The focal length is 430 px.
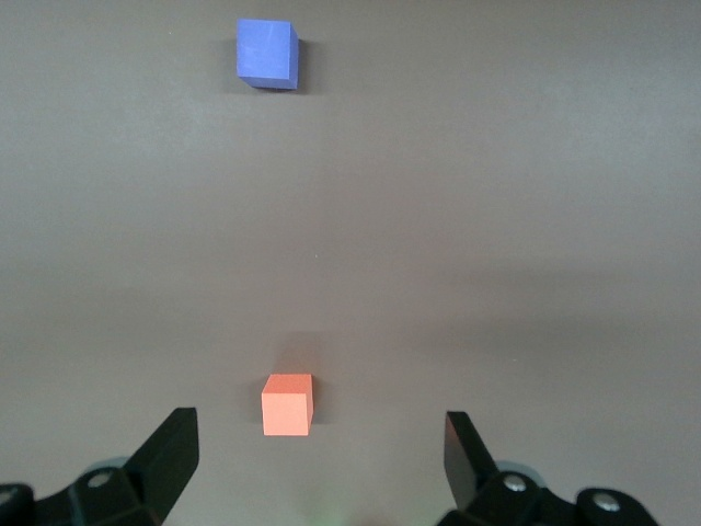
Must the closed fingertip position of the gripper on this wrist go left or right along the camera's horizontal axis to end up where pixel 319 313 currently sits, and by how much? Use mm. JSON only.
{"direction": "left", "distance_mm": 37}

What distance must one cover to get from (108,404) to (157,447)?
618 millimetres

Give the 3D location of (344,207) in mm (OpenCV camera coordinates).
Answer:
(-12, -76, 567)

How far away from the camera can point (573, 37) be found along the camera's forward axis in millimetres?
520

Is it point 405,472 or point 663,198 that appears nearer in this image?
point 663,198

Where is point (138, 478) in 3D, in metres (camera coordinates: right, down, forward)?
(-0.058, 0.057, 0.113)

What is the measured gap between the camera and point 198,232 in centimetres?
57.6

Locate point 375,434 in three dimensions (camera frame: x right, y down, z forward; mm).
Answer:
(33, 257, 639)

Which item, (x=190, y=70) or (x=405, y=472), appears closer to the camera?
(x=190, y=70)

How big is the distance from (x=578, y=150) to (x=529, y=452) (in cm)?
44.6

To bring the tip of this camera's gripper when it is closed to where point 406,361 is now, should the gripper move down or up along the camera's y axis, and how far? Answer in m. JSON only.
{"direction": "down", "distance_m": 0.080}

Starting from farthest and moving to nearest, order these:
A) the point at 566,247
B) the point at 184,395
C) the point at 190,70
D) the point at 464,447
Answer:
the point at 184,395, the point at 566,247, the point at 190,70, the point at 464,447

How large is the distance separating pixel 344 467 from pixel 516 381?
292 millimetres

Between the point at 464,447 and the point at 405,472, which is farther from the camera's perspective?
the point at 405,472

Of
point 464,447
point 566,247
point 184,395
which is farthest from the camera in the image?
point 184,395

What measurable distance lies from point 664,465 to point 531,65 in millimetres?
624

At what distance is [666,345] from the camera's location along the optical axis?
604 mm

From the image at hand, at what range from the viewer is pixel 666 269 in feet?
1.904

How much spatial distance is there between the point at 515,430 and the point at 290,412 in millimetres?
339

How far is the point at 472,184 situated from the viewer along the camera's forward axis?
559mm

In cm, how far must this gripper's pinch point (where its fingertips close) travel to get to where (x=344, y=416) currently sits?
49.9

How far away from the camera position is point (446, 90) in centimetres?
53.5

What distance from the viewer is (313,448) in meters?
0.646

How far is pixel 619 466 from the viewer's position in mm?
647

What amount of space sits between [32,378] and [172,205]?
1.135 feet

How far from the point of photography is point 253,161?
555 mm

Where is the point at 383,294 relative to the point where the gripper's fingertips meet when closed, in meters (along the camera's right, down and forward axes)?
(0.053, -0.019, 0.429)
